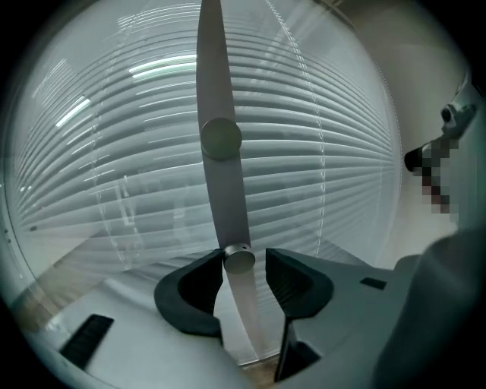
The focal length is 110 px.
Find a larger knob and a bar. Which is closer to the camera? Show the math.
Larger knob: at (221, 138), depth ≈ 7.4 cm
Bar: at (216, 91), depth ≈ 9.6 cm
Compare the depths: 7.4 < 9.6
Closer: larger knob
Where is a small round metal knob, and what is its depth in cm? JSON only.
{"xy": [241, 261], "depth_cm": 9.6}
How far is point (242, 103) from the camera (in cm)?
12.5
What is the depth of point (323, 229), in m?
0.203
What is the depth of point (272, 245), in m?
0.172
